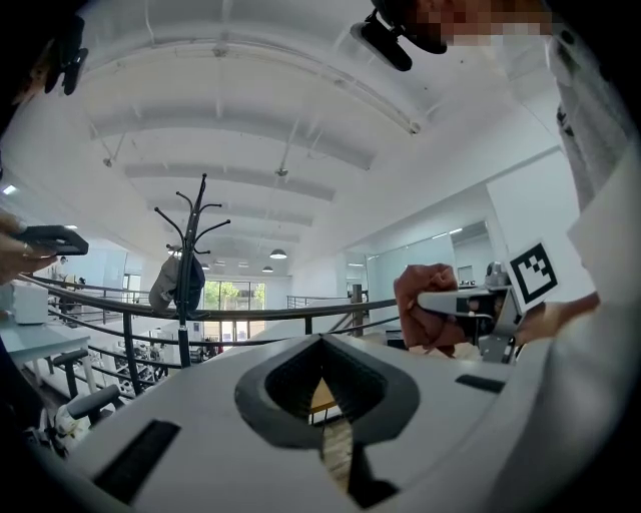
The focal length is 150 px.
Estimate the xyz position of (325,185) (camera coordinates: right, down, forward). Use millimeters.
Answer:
(171, -1997, 3891)

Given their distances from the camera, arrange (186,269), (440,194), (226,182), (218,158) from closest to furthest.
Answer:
(186,269) → (440,194) → (218,158) → (226,182)

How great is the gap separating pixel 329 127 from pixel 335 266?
10.870 feet

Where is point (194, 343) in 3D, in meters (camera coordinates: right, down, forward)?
(-0.873, 0.595, 0.805)

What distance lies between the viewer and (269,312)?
3.541 feet

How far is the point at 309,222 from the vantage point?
537.9 centimetres

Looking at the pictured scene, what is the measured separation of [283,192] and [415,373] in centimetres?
445.5

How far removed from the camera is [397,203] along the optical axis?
7.533ft

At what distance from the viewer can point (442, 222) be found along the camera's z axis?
2626mm

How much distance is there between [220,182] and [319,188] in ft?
8.837

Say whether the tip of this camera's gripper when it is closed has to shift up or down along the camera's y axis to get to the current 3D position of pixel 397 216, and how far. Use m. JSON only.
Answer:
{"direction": "up", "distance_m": 0.749}

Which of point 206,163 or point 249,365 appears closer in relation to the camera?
point 249,365

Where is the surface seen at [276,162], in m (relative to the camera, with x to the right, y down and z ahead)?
(-0.948, -2.184, 3.033)

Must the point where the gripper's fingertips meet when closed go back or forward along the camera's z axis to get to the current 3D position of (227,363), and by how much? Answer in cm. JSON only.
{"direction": "back", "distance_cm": 4.8}

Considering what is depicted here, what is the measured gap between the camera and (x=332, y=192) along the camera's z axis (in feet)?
13.807

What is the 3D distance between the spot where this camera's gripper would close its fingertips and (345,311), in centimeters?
135.1

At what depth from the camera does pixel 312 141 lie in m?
2.414

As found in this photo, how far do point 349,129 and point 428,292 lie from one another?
315.6cm

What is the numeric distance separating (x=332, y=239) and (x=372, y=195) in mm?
1667

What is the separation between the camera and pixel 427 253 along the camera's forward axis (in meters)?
3.523

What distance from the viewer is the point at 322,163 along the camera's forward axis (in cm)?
309.4

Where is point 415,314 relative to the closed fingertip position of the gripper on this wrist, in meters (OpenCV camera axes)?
(0.135, 0.029, 0.085)

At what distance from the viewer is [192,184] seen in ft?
10.180

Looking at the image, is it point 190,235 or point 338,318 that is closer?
point 190,235

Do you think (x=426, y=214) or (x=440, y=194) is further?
(x=426, y=214)

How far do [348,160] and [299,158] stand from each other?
1042mm

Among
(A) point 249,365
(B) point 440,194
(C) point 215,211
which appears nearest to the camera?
(A) point 249,365
